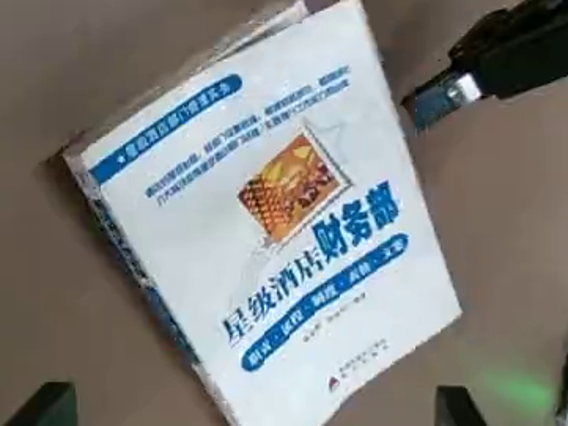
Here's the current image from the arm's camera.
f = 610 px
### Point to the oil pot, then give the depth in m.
I'd need a view that shows the oil pot, and this one doesn't.

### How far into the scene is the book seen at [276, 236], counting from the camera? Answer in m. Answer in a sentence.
The distance from the camera to the book seen at [276, 236] is 0.341 m.

